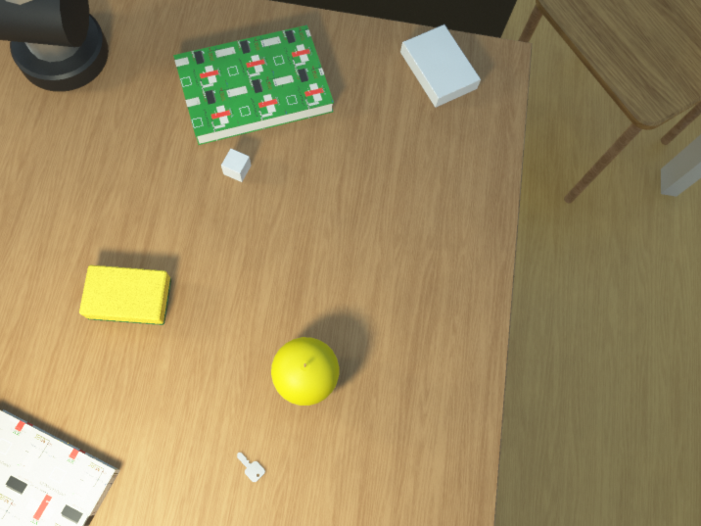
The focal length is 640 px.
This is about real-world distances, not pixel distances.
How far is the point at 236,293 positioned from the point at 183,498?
24.7 centimetres

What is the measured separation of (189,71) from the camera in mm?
873

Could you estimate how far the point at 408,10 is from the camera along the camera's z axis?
1.230 meters

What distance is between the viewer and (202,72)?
87.4 cm

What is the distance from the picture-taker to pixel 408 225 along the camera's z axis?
0.847m

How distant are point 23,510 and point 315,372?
13.82 inches

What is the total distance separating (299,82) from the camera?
34.54 inches

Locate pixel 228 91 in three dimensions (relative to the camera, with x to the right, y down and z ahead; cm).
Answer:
(-16.4, -23.0, 86.7)

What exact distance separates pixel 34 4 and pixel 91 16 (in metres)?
0.129

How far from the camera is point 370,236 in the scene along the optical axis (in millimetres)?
839

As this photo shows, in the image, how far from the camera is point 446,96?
0.890 m

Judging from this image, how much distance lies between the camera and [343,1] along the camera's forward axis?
48.59 inches

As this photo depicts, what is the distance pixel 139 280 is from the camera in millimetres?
770

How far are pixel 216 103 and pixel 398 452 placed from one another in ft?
1.664

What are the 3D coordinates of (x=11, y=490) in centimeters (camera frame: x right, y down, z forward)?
(-37.2, 24.9, 69.8)

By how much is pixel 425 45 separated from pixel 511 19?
4.411 ft

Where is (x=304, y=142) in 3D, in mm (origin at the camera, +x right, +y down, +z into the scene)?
(-62, -164, 876)
